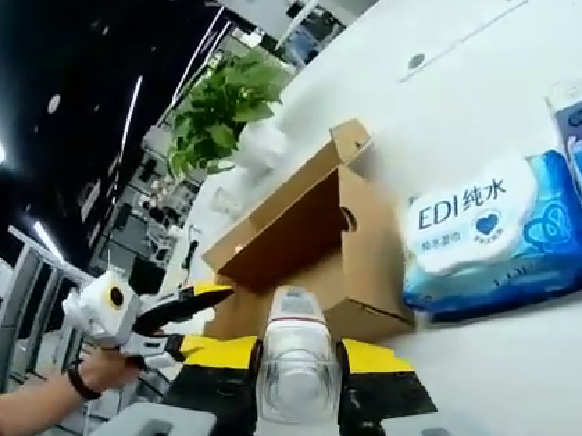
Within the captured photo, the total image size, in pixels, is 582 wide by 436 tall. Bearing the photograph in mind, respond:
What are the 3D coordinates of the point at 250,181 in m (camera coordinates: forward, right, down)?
(0.914, -0.127, -0.115)

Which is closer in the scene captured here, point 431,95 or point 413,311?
point 413,311

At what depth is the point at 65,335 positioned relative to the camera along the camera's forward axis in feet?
5.457

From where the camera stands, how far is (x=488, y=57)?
276mm

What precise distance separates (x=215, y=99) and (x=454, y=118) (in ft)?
1.776

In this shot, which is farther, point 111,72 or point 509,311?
point 111,72

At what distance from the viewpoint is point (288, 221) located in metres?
0.367

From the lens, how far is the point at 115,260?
5334 millimetres

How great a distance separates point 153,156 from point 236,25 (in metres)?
3.343

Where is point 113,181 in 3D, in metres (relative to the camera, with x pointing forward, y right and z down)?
(5.221, -3.668, -0.719)

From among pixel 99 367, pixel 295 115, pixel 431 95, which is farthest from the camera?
pixel 295 115

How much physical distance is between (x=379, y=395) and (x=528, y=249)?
0.417 ft

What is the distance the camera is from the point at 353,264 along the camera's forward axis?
22.0 cm

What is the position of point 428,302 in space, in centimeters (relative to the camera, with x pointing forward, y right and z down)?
(19.5, 10.1, 6.3)

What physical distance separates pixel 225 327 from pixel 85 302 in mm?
221

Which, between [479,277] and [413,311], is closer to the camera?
[479,277]

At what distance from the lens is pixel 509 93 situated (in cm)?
23.4

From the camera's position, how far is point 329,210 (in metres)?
0.342

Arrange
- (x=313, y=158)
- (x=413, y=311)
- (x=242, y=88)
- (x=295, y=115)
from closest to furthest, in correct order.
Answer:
(x=413, y=311) → (x=313, y=158) → (x=242, y=88) → (x=295, y=115)

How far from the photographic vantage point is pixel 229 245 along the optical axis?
0.526 m

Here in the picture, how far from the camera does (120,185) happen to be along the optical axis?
553.9 cm

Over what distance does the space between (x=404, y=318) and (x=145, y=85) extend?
5.863 metres

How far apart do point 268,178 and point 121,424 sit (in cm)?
73.7
